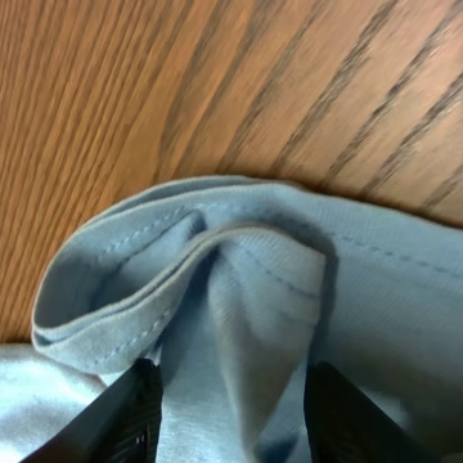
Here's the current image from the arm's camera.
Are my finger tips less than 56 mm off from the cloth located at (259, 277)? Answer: yes
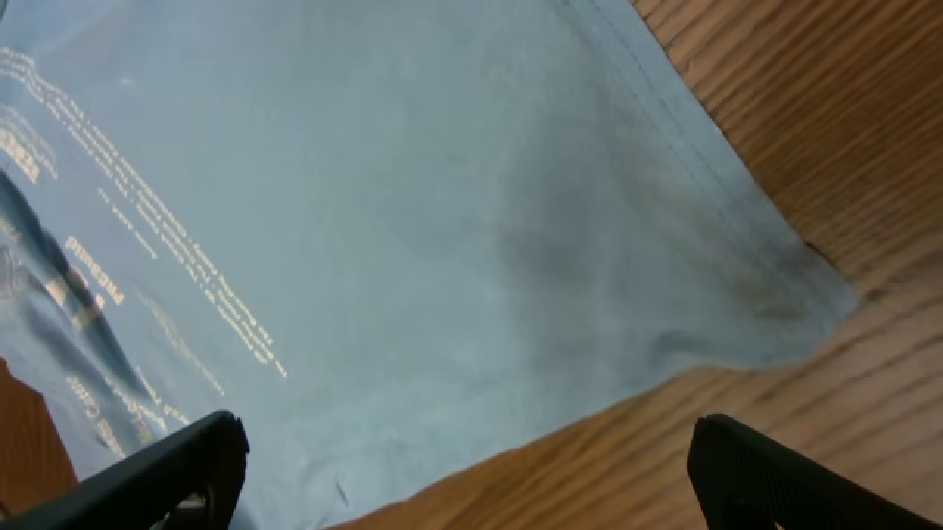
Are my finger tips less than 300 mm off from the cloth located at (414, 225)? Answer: yes
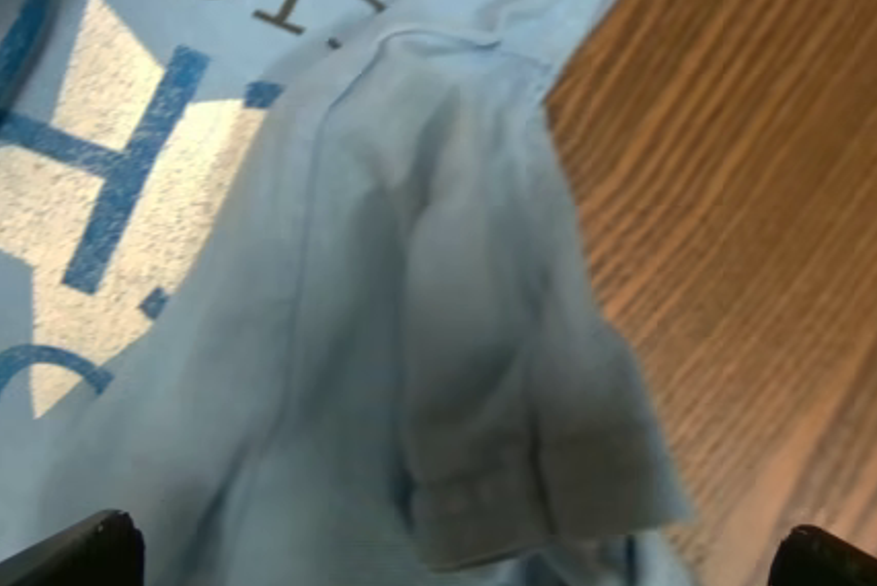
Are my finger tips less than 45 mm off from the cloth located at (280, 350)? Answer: no
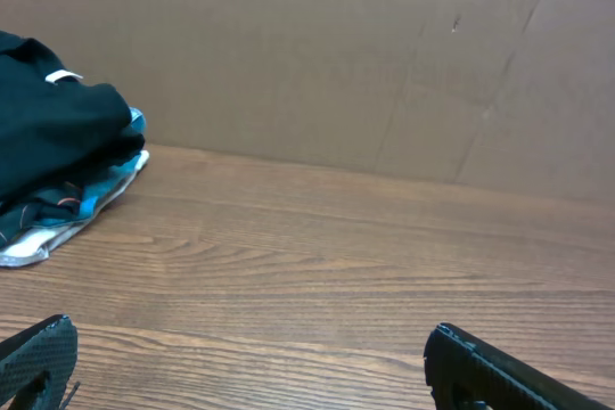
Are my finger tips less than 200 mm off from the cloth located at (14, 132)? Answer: no
